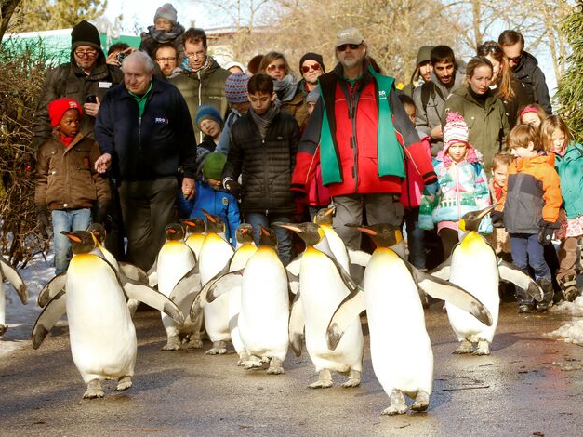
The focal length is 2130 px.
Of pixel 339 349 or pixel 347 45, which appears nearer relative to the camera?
pixel 339 349

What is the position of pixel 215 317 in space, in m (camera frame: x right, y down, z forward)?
(-0.52, 0.67, 14.46)

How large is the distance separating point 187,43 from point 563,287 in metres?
5.01

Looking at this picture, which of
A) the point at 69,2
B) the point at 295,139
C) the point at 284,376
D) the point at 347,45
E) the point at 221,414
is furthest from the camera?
the point at 69,2

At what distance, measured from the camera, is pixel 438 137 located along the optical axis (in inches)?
822

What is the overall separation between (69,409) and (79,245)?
125 cm

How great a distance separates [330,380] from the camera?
11.9m

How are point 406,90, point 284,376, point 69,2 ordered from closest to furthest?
point 284,376 < point 406,90 < point 69,2

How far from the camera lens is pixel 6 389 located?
40.2ft

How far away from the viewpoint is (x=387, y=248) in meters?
10.7

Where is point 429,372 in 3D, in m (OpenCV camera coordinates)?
(0.66, 0.74, 10.22)

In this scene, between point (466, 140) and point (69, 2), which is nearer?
point (466, 140)

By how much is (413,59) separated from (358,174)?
54217mm

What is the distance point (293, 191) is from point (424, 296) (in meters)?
5.42

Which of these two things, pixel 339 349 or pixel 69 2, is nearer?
pixel 339 349

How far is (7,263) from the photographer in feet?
55.4

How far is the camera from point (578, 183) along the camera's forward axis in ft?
64.9

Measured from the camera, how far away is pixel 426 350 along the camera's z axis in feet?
33.8

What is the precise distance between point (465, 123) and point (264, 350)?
266 inches

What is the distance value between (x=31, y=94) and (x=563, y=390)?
35.3 feet

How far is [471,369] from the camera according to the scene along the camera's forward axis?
1268cm

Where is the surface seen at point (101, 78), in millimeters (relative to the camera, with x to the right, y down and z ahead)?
(-1793, -1323, 20092)

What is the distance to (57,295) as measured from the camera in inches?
487
